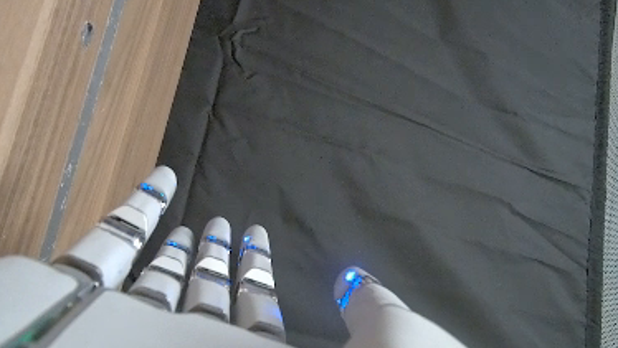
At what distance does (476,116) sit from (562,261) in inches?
11.55

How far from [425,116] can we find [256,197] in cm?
34.1

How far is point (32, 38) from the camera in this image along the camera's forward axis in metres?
0.179

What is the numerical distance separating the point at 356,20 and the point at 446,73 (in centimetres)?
19.3

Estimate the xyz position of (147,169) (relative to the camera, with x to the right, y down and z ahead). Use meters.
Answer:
(-0.212, -0.005, 0.464)

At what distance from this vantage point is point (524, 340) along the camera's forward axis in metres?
0.639

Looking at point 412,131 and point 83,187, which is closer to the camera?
point 83,187

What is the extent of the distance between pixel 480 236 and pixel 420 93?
259mm

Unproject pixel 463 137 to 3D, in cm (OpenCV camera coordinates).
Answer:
(27.6, -5.6, 70.9)

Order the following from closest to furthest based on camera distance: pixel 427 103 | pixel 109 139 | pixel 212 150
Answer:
pixel 109 139 < pixel 212 150 < pixel 427 103

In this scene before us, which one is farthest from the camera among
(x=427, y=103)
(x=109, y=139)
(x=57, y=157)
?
(x=427, y=103)

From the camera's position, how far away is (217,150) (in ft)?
1.836

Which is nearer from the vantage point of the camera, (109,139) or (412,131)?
(109,139)

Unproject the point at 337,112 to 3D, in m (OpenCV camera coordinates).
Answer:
(0.045, -0.092, 0.643)

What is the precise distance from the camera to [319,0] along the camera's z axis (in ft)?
2.268

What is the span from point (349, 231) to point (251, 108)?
0.241 m

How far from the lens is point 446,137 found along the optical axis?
698mm

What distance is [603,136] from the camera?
81.8 cm

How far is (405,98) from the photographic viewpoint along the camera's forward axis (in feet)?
2.275

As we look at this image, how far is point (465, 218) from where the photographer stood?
2.182 ft

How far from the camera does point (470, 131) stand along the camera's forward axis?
0.717 m

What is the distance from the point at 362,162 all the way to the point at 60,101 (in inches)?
18.91
